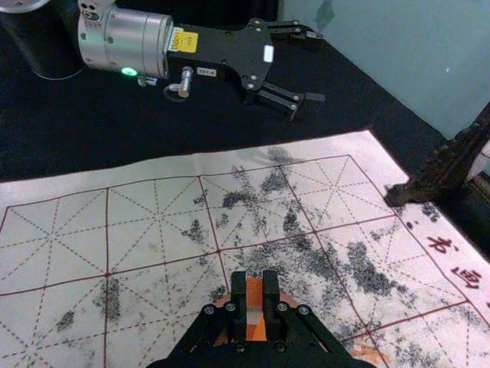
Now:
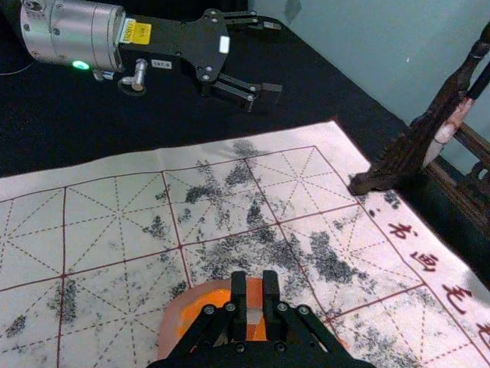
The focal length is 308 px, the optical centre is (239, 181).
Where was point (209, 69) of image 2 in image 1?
[254, 77]
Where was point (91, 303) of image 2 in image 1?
[134, 303]
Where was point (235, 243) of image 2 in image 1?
[272, 250]
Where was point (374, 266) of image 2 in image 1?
[414, 280]
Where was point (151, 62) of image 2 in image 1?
[197, 69]
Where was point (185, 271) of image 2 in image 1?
[224, 276]
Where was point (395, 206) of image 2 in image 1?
[433, 219]
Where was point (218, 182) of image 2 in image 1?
[254, 188]
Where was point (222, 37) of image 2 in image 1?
[266, 47]
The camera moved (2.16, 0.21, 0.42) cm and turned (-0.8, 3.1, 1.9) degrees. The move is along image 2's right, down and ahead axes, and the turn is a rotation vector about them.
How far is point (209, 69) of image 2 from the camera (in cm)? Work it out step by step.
Match in image 1: (254, 77)
Lens distortion: small
With the camera's turn undone = (254, 77) rotated by (0.8, -3.1, -1.9) degrees = (234, 72)
Parallax in x = 234 − 209 = 25 px
Pixels from centre = 234 − 239 = -5 px
Depth = (focal length × move right − pixels from centre × move ahead) ÷ parallax = (308 × 2.16 − (-5) × 0.42) ÷ 25 = (665.28 − (-2.1)) ÷ 25 = 667.38 ÷ 25 = 26.7 cm
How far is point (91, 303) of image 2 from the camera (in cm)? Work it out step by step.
Match in image 1: (134, 303)
Lens distortion: small
With the camera's turn undone = (134, 303) rotated by (0.8, -3.1, -1.9) degrees = (120, 304)
Parallax in x = 120 − 91 = 29 px
Pixels from centre = 120 − 239 = -119 px
Depth = (focal length × move right − pixels from centre × move ahead) ÷ parallax = (308 × 2.16 − (-119) × 0.42) ÷ 29 = (665.28 − (-49.98)) ÷ 29 = 715.26 ÷ 29 = 24.7 cm
